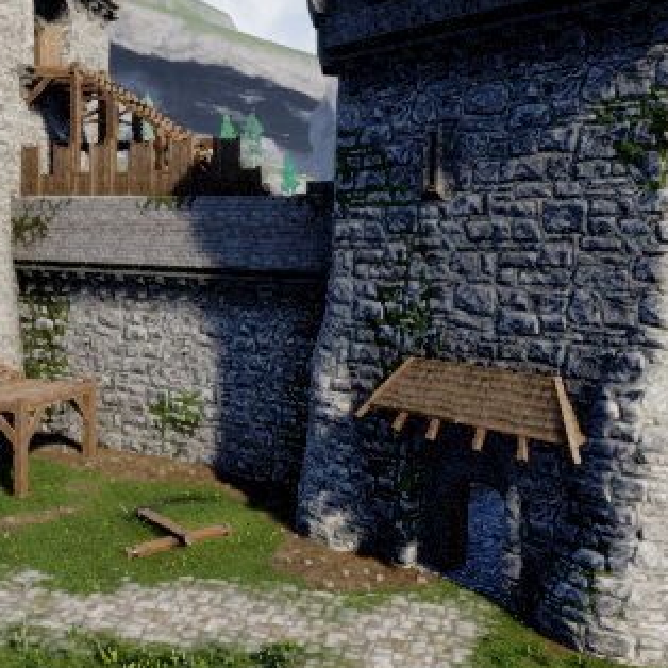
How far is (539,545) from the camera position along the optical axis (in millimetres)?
16215

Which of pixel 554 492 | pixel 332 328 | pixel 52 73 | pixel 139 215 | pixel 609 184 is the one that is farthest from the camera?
pixel 52 73

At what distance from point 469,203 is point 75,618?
44.3 ft

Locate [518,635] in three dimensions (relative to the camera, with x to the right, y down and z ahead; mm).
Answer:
(4216, 6833, 15385)

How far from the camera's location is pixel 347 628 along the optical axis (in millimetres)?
15613

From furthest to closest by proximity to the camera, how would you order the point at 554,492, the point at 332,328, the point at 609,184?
the point at 332,328
the point at 554,492
the point at 609,184

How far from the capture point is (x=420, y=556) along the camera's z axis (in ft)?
62.8

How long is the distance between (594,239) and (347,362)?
26.4 ft

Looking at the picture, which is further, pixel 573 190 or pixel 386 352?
pixel 386 352

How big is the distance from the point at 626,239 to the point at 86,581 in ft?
50.6

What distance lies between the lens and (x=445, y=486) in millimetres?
18488

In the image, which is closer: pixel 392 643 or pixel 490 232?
pixel 392 643

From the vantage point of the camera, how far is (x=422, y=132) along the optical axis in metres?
17.9

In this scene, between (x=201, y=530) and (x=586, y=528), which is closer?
(x=586, y=528)

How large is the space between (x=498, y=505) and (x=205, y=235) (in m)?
14.2

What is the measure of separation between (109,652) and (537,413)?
1035 cm

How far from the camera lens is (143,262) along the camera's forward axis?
1023 inches

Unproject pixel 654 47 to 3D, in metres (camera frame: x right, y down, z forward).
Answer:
(6.76, -6.02, 13.81)

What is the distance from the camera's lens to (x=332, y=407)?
66.4 feet

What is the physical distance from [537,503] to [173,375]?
598 inches

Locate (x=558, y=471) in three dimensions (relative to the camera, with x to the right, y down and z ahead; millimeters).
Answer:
(5309, 3222, 15777)

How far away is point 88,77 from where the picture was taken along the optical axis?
93.8ft

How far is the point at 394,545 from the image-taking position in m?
19.0
